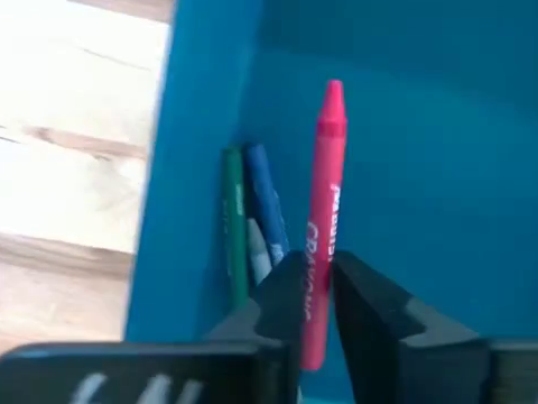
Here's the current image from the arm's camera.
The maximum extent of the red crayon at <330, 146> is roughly 0.073 meters.
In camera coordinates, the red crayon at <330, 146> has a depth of 0.084 meters.
